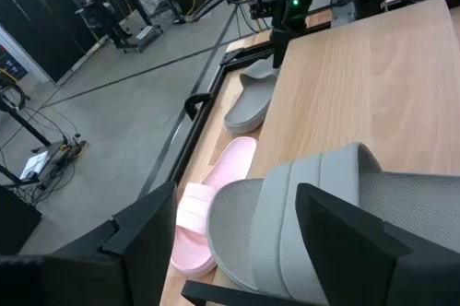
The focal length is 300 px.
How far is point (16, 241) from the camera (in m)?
2.327
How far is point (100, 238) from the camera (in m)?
0.065
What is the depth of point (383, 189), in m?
0.205
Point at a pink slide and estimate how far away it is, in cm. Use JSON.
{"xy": [192, 259], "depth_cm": 42.4}
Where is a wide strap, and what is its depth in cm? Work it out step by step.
Pixel: (194, 204)
Endpoints: (189, 230), (201, 184)
Apparent span = √((201 − 189)² + (230 − 184)²) = 48 px
Actual span ≈ 7.2 cm
Distance from the camera = focal length × actual span / apparent span = 300 × 7.2 / 48 = 45.0 cm
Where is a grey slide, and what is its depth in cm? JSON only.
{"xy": [445, 207], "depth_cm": 18.1}
